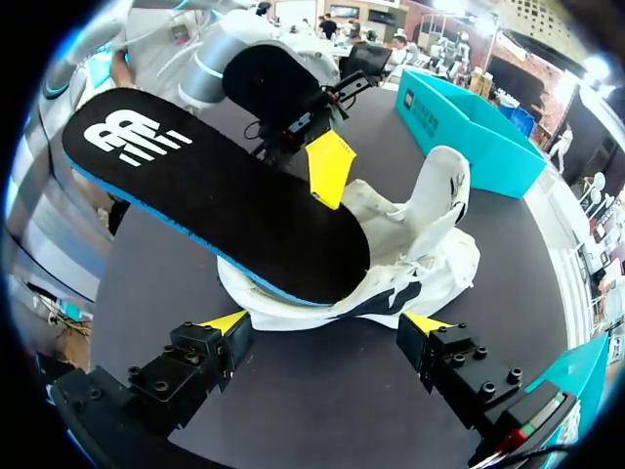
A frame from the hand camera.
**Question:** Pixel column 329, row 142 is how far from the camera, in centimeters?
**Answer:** I'd estimate 11.2 cm.

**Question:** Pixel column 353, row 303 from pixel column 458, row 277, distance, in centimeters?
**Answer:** That's roughly 13.4 cm.

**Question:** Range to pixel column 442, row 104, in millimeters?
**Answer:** About 276 mm.

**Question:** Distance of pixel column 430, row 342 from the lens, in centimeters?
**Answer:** Close to 7.0 cm.

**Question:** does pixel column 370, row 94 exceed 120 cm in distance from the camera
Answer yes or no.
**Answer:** No.

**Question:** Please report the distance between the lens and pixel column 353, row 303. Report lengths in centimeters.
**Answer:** Estimated at 13.7 cm.

